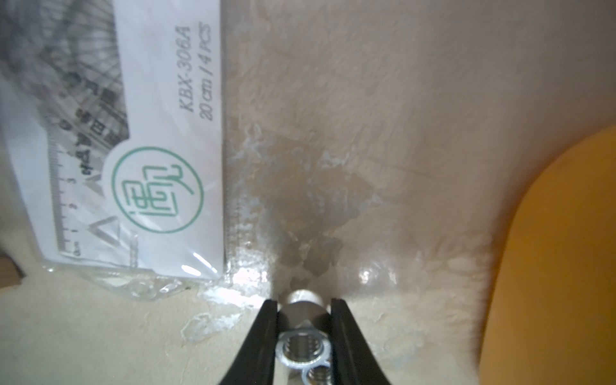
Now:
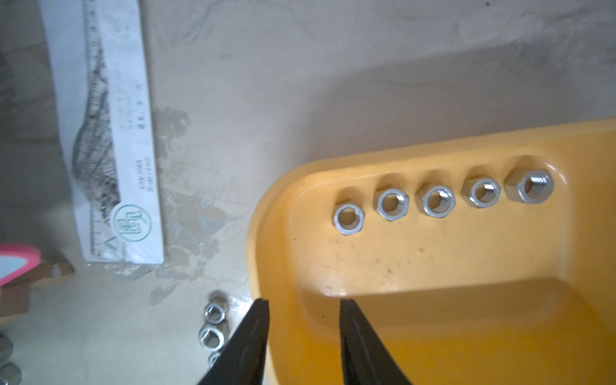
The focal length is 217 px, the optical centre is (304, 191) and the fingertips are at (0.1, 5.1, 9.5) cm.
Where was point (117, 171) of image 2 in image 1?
[119, 53]
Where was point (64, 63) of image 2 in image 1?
out of view
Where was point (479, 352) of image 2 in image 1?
out of view
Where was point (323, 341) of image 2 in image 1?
out of view
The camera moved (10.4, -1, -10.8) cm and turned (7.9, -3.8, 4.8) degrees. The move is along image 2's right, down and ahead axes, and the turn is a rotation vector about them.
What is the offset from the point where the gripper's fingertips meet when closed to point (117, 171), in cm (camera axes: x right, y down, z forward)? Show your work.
Match in image 1: (119, 53)
Lens distortion: small
Without the rotation = (119, 53) rotated by (-7.9, 3.8, -4.8) degrees = (145, 111)
Shift in y = 111 − 171 = -60 px
Pixels from centre = 111 − 191 = -80 px
Depth = (focal length × move down − pixels from centre × move ahead) / shift = (217 × (-1) − (-80) × (-10.8)) / (-60) = (-217 − 864) / (-60) = -1081 / (-60) = 18.0 cm
Right of the camera ≈ -15.6 cm
Down from the camera ≈ -1.5 cm
From the fingertips = (right, down, depth) − fingertips = (-15.6, -1.5, 18.0) − (0.1, 5.1, 9.5) = (-15.7, -6.6, 8.5) cm
Is that point where the fingertips would close? no
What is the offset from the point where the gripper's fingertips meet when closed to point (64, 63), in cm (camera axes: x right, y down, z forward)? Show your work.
Match in image 1: out of view, so can't triangulate
Depth by eye ≈ 17.8 cm
Right of the camera ≈ -19.8 cm
Down from the camera ≈ -9.8 cm
From the fingertips = (right, down, depth) − fingertips = (-19.8, -9.8, 17.8) − (0.1, 5.1, 9.5) = (-19.9, -14.9, 8.3) cm
Is that point where the fingertips would close? no
